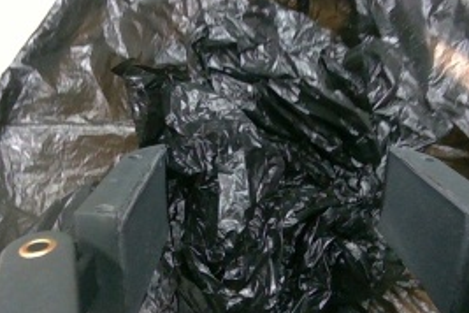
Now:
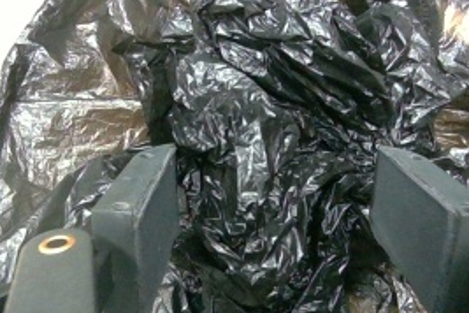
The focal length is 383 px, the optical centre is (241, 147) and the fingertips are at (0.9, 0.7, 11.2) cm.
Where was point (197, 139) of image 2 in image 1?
[185, 163]
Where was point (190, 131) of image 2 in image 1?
[179, 155]
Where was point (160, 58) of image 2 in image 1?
[157, 83]
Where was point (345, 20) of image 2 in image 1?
[333, 60]
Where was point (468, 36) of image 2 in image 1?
[456, 73]
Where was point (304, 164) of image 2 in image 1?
[286, 197]
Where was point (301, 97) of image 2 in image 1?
[288, 132]
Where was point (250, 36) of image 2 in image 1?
[241, 70]
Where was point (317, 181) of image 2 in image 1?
[296, 215]
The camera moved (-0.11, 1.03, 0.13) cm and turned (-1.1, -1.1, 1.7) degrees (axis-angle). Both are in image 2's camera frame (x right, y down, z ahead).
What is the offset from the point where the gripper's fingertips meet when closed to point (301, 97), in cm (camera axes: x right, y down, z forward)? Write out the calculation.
Match in image 1: (288, 132)
Lens distortion: small
Corrected for the turn = (288, 132) rotated by (1.1, 1.1, -1.7) degrees = (295, 123)
Parallax in y = 123 - 97 = 26 px
Pixels from centre = 123 - 147 = -24 px
Depth = (focal length * move down - pixels from centre * move ahead) / parallax = (383 * 1.03 - (-24) * 0.13) / 26 = (394.49 - (-3.12)) / 26 = 397.61 / 26 = 15.3 cm
Right of the camera = (x - centre x) * depth / focal length = (301 - 241) * 15.3 / 383 = 2.4 cm
Down from the camera = (y - centre y) * depth / focal length = (97 - 147) * 15.3 / 383 = -2.0 cm
Offset = (right, down, depth) - fingertips = (2.4, -2.0, 15.3) - (0.9, 0.7, 11.2) = (1.5, -2.7, 4.1) cm
Is that point where the fingertips would close? no
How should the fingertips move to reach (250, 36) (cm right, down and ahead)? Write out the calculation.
Match in image 1: (241, 70)
Lens distortion: small
Corrected for the turn = (241, 70) rotated by (1.1, 1.1, -1.7) degrees = (246, 62)
Parallax in y = 62 - 36 = 26 px
Pixels from centre = 62 - 147 = -85 px
Depth = (focal length * move down - pixels from centre * move ahead) / parallax = (383 * 1.03 - (-85) * 0.13) / 26 = (394.49 - (-11.05)) / 26 = 405.54 / 26 = 15.6 cm
Right of the camera = (x - centre x) * depth / focal length = (250 - 241) * 15.6 / 383 = 0.4 cm
Down from the camera = (y - centre y) * depth / focal length = (36 - 147) * 15.6 / 383 = -4.5 cm
Offset = (right, down, depth) - fingertips = (0.4, -4.5, 15.6) - (0.9, 0.7, 11.2) = (-0.5, -5.2, 4.4) cm
Is that point where the fingertips would close? no
